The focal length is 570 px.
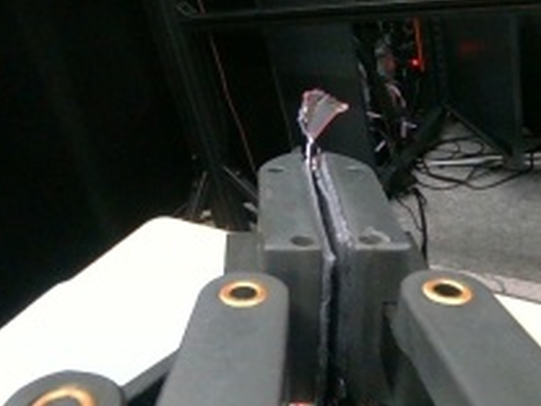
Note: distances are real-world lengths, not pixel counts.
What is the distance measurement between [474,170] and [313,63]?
2.245ft

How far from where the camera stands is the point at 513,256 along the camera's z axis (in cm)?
150.4

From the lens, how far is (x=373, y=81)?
1.764m

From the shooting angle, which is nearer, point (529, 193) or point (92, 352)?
point (92, 352)

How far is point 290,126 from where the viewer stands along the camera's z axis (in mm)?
1812

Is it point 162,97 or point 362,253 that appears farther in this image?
point 162,97

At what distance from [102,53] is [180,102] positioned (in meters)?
0.252

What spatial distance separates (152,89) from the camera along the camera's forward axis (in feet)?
5.094

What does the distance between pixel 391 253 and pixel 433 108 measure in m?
2.097

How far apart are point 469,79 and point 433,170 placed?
0.329 metres

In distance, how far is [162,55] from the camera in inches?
59.38

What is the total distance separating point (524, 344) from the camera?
6.2 cm

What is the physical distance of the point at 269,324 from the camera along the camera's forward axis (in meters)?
0.065

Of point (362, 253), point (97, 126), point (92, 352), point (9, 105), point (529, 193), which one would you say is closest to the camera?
point (362, 253)

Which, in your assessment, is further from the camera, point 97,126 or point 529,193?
point 529,193

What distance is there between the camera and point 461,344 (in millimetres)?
62

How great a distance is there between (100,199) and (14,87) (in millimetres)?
363

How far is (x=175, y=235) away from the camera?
685 millimetres

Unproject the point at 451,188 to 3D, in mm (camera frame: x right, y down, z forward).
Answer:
(586, -49, 1842)

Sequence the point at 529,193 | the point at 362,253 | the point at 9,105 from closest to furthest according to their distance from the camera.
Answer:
the point at 362,253 → the point at 9,105 → the point at 529,193

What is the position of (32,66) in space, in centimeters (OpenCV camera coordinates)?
(-55.6, -32.0, 128.7)

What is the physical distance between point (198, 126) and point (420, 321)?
154.0 centimetres

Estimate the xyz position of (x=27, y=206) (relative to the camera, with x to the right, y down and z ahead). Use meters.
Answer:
(-0.579, 0.008, 1.337)
